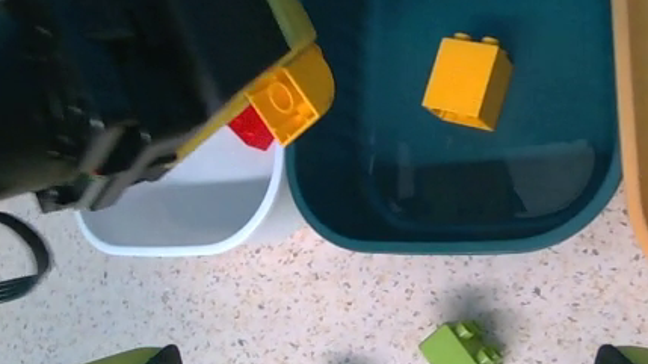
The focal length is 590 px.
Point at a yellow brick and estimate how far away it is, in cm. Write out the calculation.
Location: (469, 83)
Edges: (432, 69), (506, 90)
Apparent span = √((506 - 432)² + (90 - 69)²) = 77 px
Physical span ≈ 4.1 cm
Depth = focal length · physical span / apparent span = 590 · 4.1 / 77 = 31.4 cm
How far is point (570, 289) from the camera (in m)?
0.294
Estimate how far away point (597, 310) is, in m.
0.287
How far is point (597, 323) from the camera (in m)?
0.285
